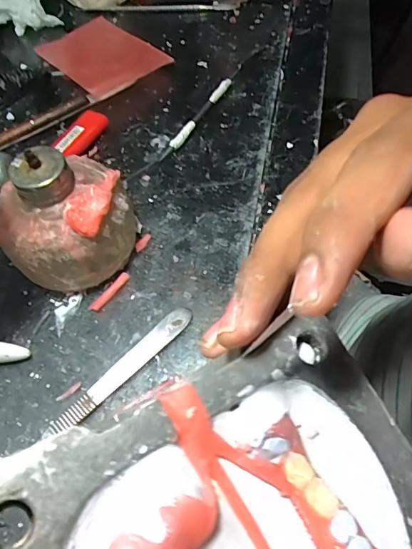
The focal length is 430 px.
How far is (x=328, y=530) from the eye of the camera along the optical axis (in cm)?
12.4

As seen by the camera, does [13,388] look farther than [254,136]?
No

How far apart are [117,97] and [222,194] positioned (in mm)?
137

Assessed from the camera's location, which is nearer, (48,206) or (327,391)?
(327,391)

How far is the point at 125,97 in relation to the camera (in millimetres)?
353

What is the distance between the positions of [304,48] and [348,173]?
30.3 cm

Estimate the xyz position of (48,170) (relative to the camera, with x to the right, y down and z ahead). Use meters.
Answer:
(-0.079, -0.052, 0.216)

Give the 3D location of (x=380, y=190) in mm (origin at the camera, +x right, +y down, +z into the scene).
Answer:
(46, -22, 115)

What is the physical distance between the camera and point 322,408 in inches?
5.66

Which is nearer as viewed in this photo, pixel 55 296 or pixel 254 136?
pixel 55 296

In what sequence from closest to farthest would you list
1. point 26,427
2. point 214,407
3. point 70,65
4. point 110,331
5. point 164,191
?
1. point 214,407
2. point 26,427
3. point 110,331
4. point 164,191
5. point 70,65

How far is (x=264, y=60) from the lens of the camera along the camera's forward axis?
36.3cm

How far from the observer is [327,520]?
124 millimetres

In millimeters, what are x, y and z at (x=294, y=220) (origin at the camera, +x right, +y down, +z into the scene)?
(29, -17, 139)

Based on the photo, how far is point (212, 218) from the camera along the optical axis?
282 mm

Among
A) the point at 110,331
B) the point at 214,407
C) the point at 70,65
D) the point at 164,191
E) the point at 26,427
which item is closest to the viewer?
the point at 214,407

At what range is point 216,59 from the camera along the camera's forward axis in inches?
14.44

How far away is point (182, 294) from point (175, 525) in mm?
156

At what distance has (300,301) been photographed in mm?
113

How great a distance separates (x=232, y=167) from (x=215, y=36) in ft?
0.52

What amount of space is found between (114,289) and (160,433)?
14.8 cm

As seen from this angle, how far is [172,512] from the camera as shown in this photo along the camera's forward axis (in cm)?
10.8

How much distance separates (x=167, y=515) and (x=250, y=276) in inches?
2.71
